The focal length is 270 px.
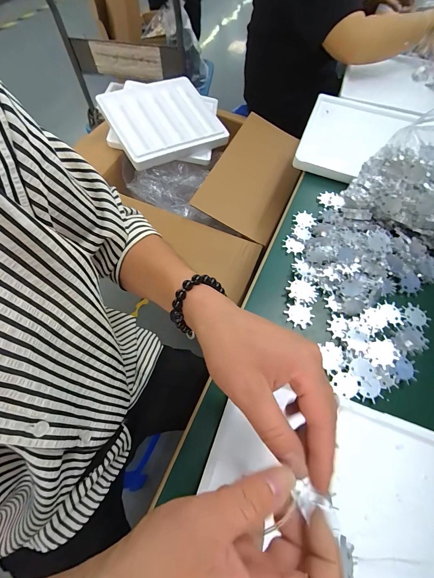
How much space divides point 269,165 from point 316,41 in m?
0.35

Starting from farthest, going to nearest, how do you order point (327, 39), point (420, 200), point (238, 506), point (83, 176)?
1. point (327, 39)
2. point (420, 200)
3. point (83, 176)
4. point (238, 506)

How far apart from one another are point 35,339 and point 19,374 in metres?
0.03

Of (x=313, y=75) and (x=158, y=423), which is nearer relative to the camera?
(x=158, y=423)

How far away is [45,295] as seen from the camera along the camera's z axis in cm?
21.5

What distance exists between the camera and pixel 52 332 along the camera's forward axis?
22.8 cm

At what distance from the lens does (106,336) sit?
0.955 feet

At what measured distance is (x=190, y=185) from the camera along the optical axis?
745 mm

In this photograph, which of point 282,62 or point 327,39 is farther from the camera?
point 282,62

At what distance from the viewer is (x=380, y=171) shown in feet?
1.44

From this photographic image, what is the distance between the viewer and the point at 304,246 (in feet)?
1.46

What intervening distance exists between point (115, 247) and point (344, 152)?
693 millimetres

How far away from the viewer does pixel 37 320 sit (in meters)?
0.21

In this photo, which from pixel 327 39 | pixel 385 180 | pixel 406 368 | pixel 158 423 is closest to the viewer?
pixel 406 368

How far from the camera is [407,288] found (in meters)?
0.41

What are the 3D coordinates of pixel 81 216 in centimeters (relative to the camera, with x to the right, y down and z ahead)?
(-13.2, -7.1, 26.5)

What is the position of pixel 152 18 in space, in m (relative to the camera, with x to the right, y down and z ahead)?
(-0.408, -1.722, 1.733)

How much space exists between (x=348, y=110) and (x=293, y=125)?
18.19 inches

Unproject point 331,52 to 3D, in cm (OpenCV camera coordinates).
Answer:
(28.3, -58.8, 67.7)

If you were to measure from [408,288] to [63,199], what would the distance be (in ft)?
1.52

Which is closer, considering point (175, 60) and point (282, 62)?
point (282, 62)

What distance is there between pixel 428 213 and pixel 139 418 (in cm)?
55.7

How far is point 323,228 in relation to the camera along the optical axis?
1.505 feet
